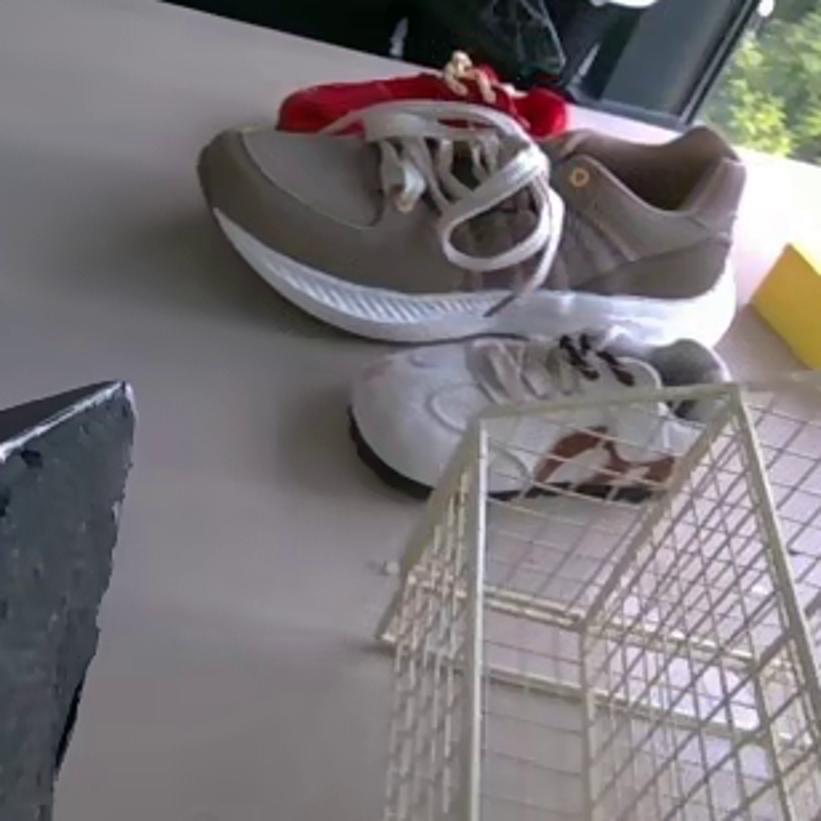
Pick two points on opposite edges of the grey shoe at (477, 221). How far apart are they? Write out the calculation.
Physical span ≈ 22.1 cm
Edge pixels: (219, 219), (731, 224)
Span in the image = sqrt((731 - 219)^2 + (224 - 219)^2) = 512 px
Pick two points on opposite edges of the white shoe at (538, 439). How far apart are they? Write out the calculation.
Physical span ≈ 5.7 cm
Edge pixels: (537, 495), (540, 343)
Span in the image = sqrt((540 - 537)^2 + (495 - 343)^2) = 152 px
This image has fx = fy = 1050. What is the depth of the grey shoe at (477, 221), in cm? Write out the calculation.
Distance from the camera = focal length * physical span / span in the image = 1050 * 22.1 / 512 = 45.3 cm
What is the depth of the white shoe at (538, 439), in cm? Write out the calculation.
Distance from the camera = focal length * physical span / span in the image = 1050 * 5.7 / 152 = 39.4 cm
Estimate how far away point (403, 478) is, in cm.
40.3
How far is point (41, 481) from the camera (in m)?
0.080
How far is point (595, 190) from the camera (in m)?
0.446
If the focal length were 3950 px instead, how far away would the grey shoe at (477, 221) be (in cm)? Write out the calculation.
Distance from the camera = focal length * physical span / span in the image = 3950 * 22.1 / 512 = 170.5 cm
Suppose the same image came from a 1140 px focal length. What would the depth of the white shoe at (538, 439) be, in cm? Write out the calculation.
Distance from the camera = focal length * physical span / span in the image = 1140 * 5.7 / 152 = 42.8 cm
